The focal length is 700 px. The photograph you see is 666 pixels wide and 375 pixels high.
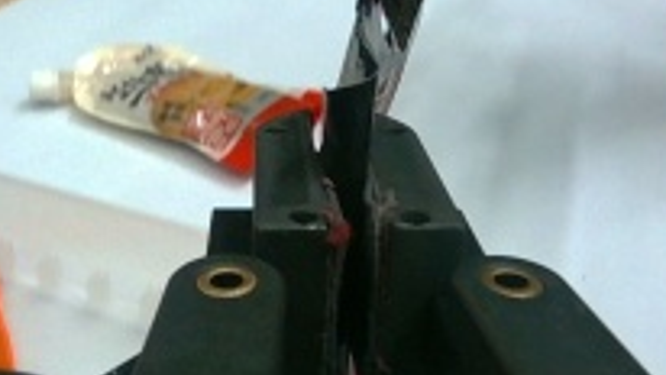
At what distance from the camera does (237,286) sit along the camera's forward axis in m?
0.074

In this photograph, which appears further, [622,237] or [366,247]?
[622,237]

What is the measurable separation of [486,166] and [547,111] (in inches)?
3.02

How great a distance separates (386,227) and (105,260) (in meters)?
0.219

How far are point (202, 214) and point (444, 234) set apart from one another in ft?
0.905

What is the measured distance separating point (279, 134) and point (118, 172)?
0.285m

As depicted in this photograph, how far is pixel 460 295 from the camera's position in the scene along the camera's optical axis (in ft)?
0.245

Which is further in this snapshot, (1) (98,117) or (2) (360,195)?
(1) (98,117)

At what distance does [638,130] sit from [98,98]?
32.0cm

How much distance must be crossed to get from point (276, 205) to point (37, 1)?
0.544m

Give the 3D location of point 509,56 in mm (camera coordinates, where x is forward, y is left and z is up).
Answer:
(500, -121, 92)

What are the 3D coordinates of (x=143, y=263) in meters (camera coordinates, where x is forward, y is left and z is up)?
(0.270, 0.074, -0.030)

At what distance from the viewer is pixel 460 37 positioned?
520mm

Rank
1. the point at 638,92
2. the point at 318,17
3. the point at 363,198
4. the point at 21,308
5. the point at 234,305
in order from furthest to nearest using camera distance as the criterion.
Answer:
the point at 318,17 > the point at 638,92 > the point at 21,308 > the point at 363,198 > the point at 234,305

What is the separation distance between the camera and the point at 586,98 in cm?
45.5

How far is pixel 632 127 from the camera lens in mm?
431

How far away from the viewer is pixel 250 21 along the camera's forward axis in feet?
1.745

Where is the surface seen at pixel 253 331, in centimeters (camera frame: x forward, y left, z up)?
(6.6, 0.8, -1.3)

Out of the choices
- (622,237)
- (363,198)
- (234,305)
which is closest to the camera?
(234,305)

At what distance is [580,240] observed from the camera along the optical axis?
34.5 centimetres

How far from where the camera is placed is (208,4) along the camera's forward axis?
55.2 centimetres

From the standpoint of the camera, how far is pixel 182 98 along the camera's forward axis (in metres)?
0.397

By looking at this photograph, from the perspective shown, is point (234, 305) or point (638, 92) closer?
point (234, 305)
